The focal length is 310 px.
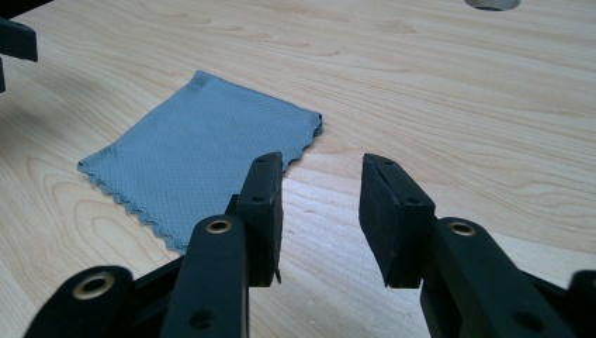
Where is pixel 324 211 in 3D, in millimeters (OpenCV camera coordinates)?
(15, 24, 171)

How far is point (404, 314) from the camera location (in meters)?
0.13

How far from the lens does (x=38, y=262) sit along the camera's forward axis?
17.1 centimetres

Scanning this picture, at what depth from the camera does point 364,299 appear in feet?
0.46

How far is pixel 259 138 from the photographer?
8.31 inches

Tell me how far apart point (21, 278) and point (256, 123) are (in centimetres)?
16.3

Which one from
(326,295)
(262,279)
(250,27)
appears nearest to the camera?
(262,279)

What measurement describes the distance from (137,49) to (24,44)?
11.4 cm

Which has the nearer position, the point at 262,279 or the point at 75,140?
the point at 262,279

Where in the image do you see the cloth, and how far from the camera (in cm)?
(204, 154), 20.7 cm

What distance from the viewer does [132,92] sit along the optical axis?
0.27 meters

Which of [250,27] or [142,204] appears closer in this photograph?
[142,204]

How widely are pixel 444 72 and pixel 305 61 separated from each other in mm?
115

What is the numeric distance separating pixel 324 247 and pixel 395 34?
222 mm

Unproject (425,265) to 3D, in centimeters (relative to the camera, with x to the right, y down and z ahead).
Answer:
(3.0, 2.3, 7.2)

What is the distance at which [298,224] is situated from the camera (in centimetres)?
16.8

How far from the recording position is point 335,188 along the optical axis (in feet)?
0.59

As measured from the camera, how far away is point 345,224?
0.541 ft
